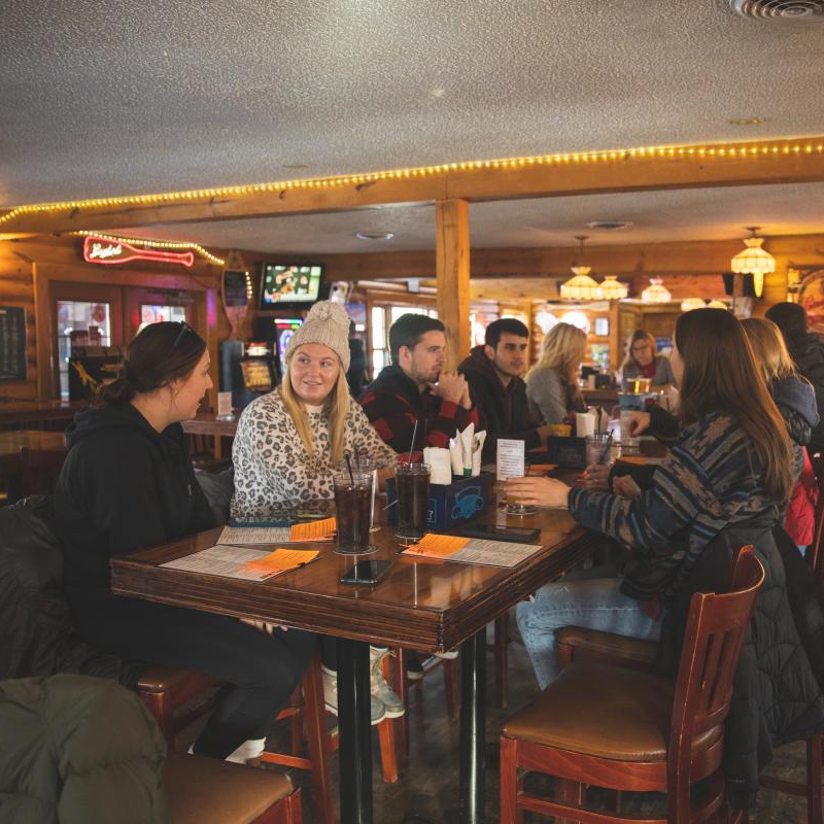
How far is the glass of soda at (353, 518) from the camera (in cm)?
197.8
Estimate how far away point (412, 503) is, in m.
2.119
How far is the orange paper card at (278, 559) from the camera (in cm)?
187.8
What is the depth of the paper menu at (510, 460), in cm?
267.1
